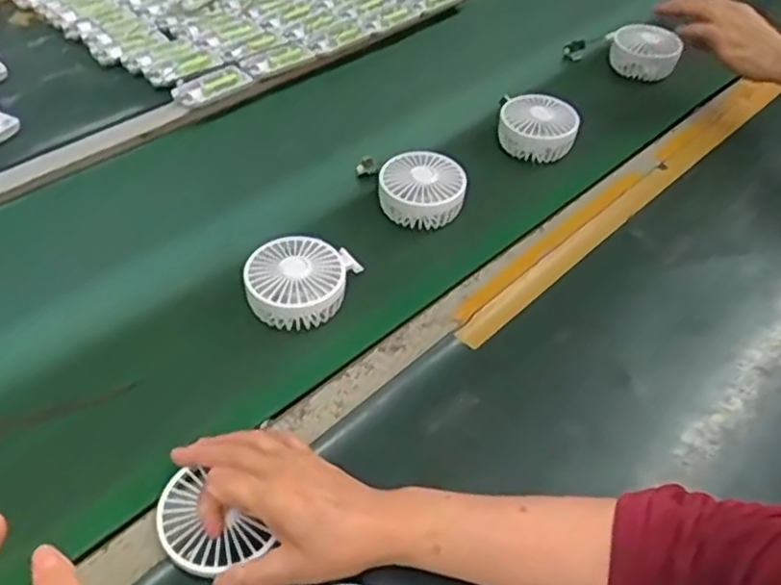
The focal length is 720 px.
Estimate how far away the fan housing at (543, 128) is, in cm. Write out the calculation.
Edges: (497, 127), (579, 127)
Real size ≈ 9.6 cm
Apparent size = 579 - 497 = 82 px
Depth = focal length × real size / apparent size = 720 × 9.6 / 82 = 84.3 cm
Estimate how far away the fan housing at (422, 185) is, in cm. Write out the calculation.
Edges: (377, 188), (466, 188)
Real size ≈ 9.2 cm
Apparent size = 466 - 377 = 89 px
Depth = focal length × real size / apparent size = 720 × 9.2 / 89 = 74.4 cm
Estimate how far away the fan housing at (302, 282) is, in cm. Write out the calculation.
Edges: (242, 270), (363, 270)
Real size ≈ 10.9 cm
Apparent size = 363 - 242 = 121 px
Depth = focal length × real size / apparent size = 720 × 10.9 / 121 = 64.9 cm
